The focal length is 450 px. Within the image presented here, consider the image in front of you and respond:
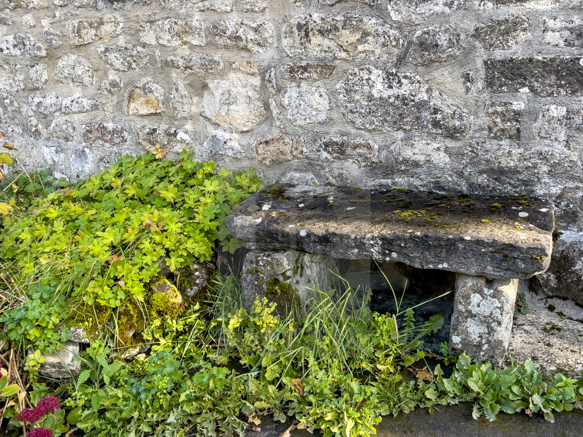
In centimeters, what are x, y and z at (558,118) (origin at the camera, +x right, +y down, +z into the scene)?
(131, -49, 223)

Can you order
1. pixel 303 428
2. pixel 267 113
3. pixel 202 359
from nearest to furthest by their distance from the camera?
pixel 303 428, pixel 202 359, pixel 267 113

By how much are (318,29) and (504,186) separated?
1299 millimetres

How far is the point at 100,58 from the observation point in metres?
2.92

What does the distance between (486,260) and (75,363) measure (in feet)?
6.13

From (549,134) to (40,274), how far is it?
2.65m

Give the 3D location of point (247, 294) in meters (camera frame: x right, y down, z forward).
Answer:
(-0.22, 0.38, 2.24)

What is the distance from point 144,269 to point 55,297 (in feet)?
1.36

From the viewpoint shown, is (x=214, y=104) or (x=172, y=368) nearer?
(x=172, y=368)

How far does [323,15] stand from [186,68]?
2.90 feet

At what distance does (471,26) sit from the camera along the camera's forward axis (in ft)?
7.39

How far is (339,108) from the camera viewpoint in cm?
257

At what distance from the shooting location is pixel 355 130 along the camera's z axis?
8.49 feet

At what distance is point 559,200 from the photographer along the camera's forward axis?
233cm

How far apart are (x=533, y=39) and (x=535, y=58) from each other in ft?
0.29

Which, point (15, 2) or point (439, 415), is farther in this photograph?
point (15, 2)

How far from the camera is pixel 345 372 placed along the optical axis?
208cm

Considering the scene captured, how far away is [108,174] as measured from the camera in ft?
9.36

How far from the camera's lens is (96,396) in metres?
1.90

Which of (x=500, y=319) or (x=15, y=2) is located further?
(x=15, y=2)

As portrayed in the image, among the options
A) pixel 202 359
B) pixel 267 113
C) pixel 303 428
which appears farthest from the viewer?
pixel 267 113

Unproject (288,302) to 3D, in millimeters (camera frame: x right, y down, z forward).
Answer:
(-16, 409, 2184)

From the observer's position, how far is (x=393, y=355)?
208cm
